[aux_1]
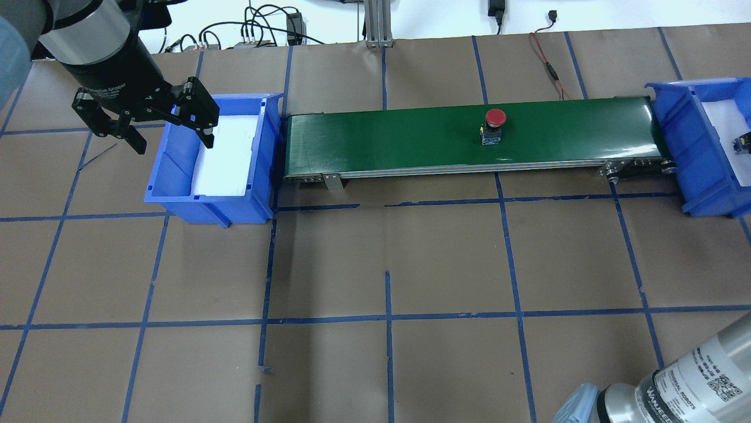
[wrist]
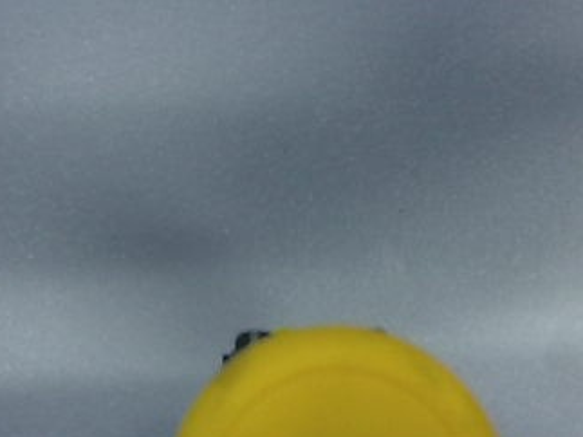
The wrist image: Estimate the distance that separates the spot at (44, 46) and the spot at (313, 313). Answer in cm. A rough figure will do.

9 cm.

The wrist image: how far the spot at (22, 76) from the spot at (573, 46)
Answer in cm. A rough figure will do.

14 cm.

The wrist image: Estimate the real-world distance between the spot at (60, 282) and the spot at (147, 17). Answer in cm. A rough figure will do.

7 cm.

